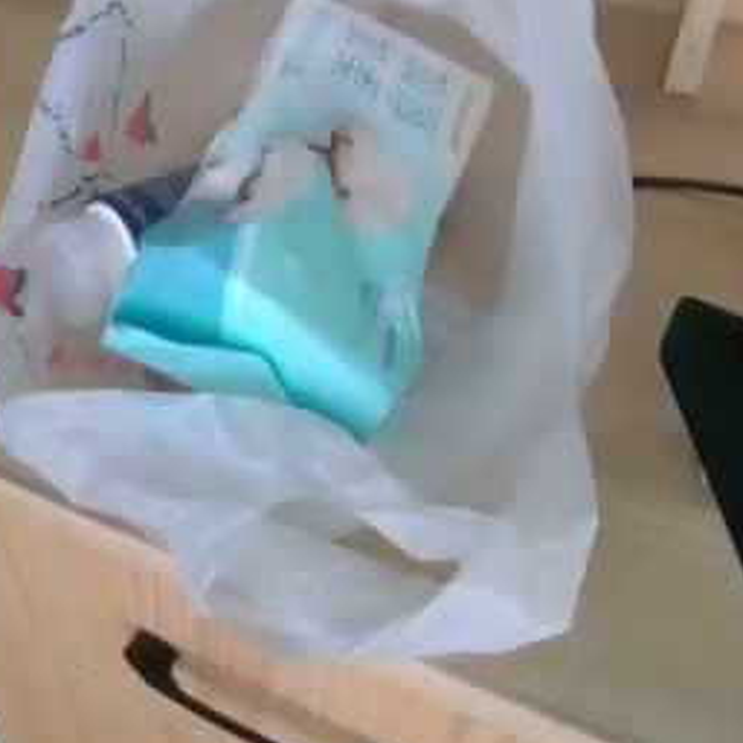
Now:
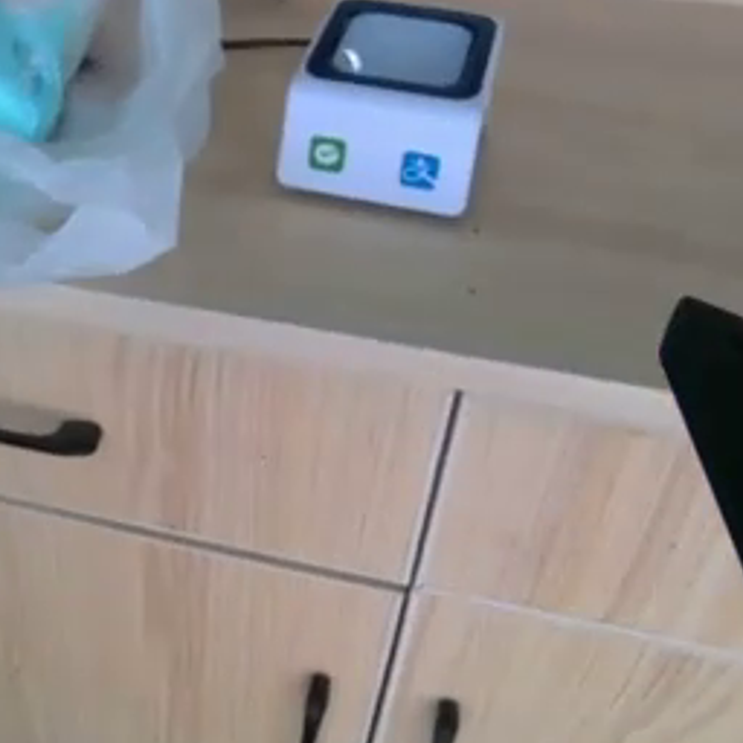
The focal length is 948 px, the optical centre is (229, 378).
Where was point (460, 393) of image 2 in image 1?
out of view
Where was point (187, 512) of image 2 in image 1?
out of view
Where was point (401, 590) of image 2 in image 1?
out of view
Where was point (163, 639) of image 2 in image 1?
out of view
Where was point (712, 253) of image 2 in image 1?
out of view
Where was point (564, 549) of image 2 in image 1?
out of view
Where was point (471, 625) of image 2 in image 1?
out of view
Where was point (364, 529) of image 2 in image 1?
out of view
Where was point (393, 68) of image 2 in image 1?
out of view
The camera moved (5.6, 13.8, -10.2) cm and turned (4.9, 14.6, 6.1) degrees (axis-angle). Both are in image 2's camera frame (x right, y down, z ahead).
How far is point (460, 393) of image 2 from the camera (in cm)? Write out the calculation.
Same point in image 1: out of view, so can't triangulate
Depth ~ 35.7 cm
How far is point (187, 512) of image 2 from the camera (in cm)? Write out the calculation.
Same point in image 1: out of view, so can't triangulate
Depth ~ 44.5 cm
